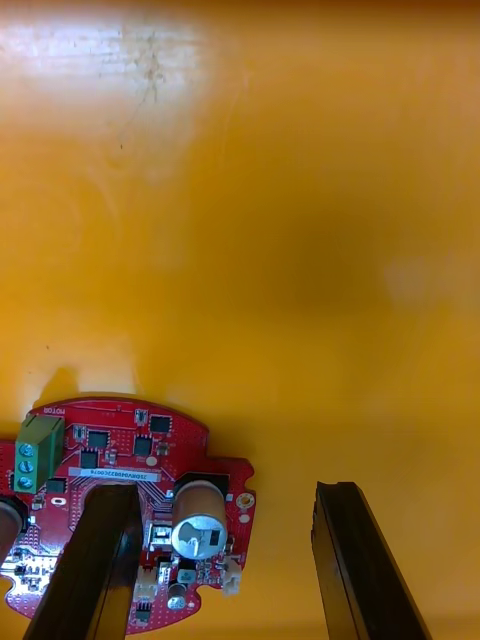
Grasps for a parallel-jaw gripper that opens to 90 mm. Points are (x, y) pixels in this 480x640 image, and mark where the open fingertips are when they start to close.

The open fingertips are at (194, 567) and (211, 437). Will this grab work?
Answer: Yes

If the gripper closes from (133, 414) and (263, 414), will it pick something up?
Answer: No

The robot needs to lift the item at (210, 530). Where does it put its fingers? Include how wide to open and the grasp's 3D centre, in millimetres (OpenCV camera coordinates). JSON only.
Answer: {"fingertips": [[136, 506], [258, 503]], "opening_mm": 38, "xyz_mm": [-10, 61, 121]}

